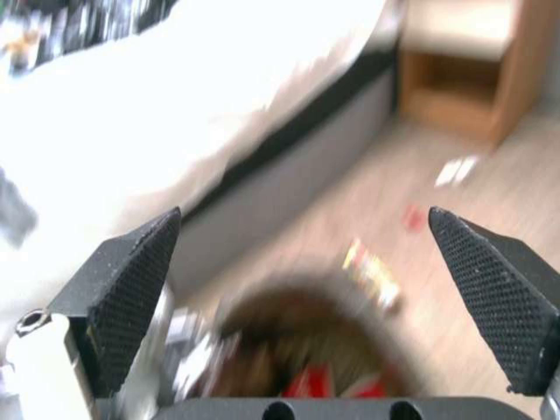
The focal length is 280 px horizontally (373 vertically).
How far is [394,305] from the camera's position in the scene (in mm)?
771

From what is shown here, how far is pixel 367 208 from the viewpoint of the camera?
3.370 ft

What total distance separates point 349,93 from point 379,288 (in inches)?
22.09

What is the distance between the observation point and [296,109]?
92.0 cm

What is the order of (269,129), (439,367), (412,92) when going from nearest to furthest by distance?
(439,367) → (269,129) → (412,92)

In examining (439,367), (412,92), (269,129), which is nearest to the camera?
(439,367)

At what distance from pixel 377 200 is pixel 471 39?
1.614 ft

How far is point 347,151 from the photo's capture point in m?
1.144

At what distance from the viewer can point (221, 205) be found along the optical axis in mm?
903

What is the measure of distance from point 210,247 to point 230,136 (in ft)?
0.977

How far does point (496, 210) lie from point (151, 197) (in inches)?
39.47

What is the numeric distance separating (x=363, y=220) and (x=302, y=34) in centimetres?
50.4

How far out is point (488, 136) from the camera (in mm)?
1035

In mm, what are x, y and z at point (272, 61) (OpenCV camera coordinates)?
(-22, -301, 765)

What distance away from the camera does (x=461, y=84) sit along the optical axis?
1.236 m

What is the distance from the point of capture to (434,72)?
1261 mm

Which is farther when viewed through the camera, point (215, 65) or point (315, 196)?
point (315, 196)

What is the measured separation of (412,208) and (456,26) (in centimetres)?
47.5

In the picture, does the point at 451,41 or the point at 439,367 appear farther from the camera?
the point at 451,41

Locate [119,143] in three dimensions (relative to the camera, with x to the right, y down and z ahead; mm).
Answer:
(-355, -110, 623)

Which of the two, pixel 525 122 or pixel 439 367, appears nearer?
pixel 439 367

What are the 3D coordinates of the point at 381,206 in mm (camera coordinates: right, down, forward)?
(362, -10, 1017)

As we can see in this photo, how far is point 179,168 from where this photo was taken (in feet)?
2.334
